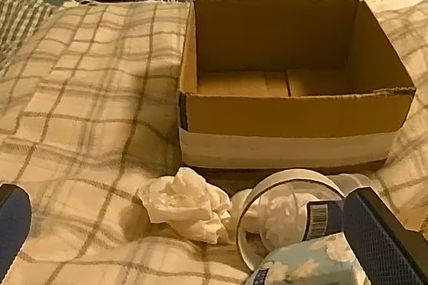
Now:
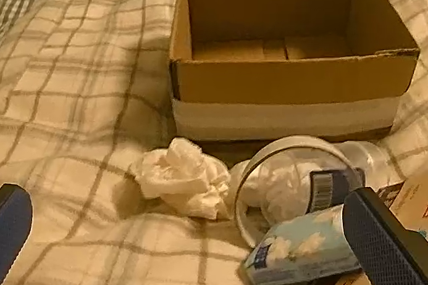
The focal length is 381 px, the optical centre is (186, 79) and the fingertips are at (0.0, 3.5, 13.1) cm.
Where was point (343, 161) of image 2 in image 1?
[338, 193]
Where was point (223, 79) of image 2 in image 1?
[228, 112]
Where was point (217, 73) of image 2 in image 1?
[223, 106]
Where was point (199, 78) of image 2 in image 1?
[206, 110]
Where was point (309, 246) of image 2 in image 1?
[304, 271]
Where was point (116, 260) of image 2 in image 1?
[125, 279]
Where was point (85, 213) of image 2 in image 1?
[94, 234]
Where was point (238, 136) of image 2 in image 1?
[240, 165]
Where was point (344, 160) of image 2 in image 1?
[339, 192]
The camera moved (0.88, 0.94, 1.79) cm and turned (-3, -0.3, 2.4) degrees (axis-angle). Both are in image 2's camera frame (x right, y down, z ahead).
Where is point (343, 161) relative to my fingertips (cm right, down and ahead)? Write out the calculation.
Match in image 1: (338, 193)
Lens distortion: too large to triangulate
Depth by eye ≈ 23.7 cm
Right of the camera ≈ 10.6 cm
Down from the camera ≈ 5.5 cm
Offset = (right, down, depth) - fingertips = (10.6, 5.5, 23.7) - (0.0, 3.5, 13.1) = (10.6, 2.0, 10.6) cm
If I closed now, would that point be between the fingertips? no
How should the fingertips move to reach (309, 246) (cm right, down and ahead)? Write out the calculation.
Match in image 1: (304, 271)
Lens distortion: too large to triangulate
Depth by eye ≈ 18.0 cm
Right of the camera ≈ 6.5 cm
Down from the camera ≈ 8.8 cm
Offset = (right, down, depth) - fingertips = (6.5, 8.8, 18.0) - (0.0, 3.5, 13.1) = (6.5, 5.3, 4.9) cm
If I closed now, would that point be between the fingertips? no
